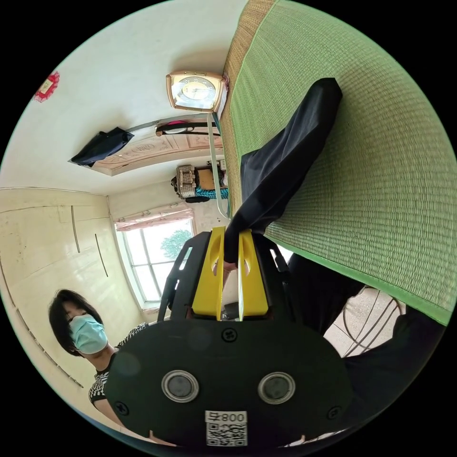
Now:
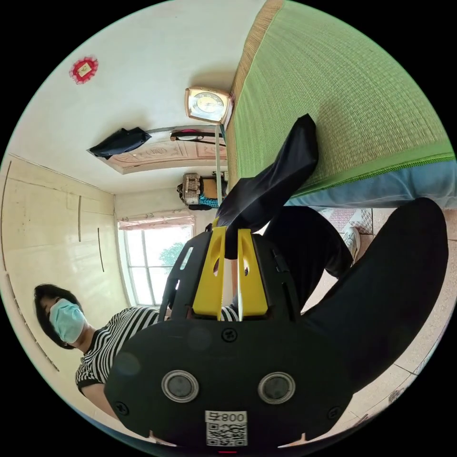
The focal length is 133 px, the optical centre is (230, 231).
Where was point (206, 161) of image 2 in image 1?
[200, 151]
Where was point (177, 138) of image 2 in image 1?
[164, 132]
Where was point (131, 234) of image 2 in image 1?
[130, 233]
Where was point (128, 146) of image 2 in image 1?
[110, 150]
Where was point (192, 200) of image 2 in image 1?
[188, 193]
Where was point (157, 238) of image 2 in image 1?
[157, 234]
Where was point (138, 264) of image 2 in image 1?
[141, 262]
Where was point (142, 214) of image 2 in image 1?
[138, 212]
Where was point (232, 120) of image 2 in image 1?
[227, 106]
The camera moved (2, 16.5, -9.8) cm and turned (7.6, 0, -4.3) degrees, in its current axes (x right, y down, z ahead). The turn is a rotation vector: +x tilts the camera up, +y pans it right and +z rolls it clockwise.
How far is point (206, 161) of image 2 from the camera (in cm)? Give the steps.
Same point in image 1: (200, 151)
Lens distortion: too large to triangulate
Estimated depth ≈ 185.4 cm
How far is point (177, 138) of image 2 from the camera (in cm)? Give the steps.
Same point in image 1: (164, 132)
Lens distortion: too large to triangulate
Estimated depth ≈ 107.5 cm
